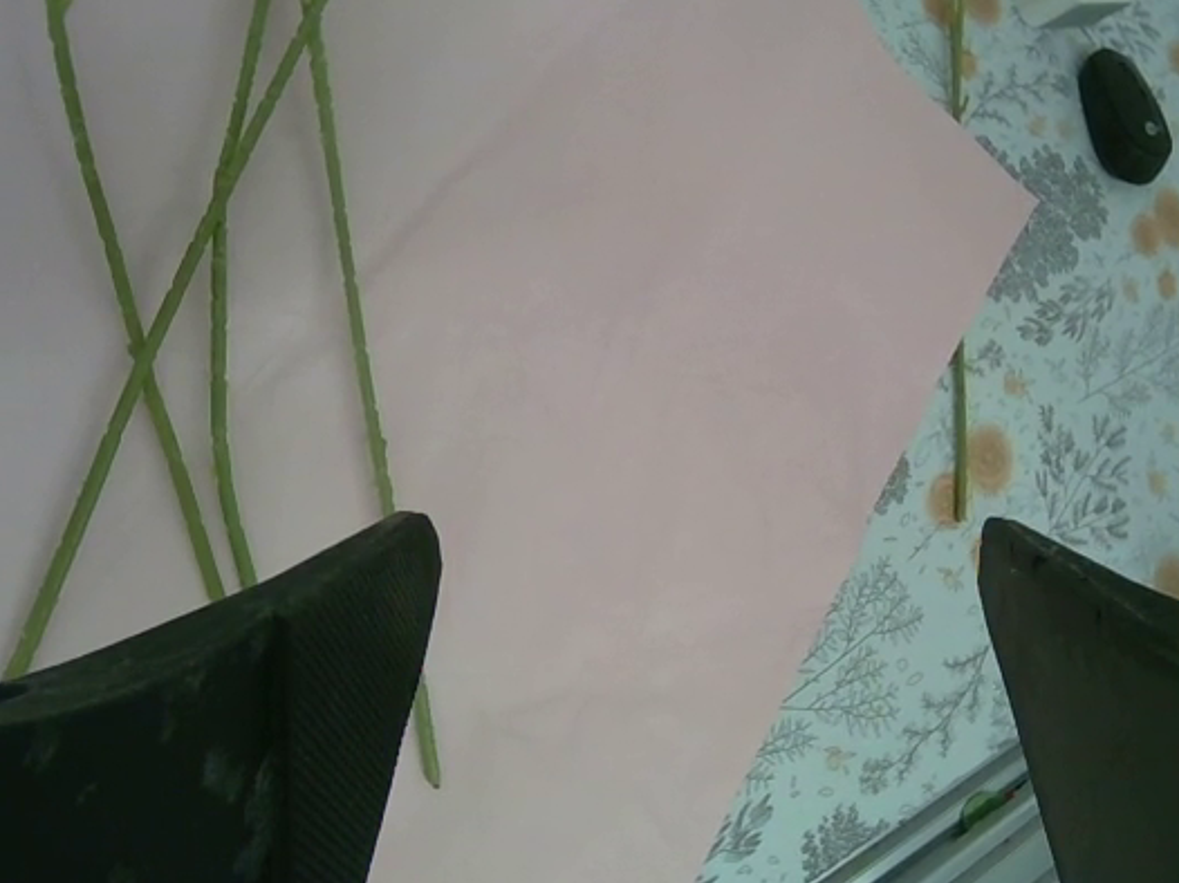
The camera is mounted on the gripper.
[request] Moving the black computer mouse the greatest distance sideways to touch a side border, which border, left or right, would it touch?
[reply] left
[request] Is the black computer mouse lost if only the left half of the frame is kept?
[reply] yes
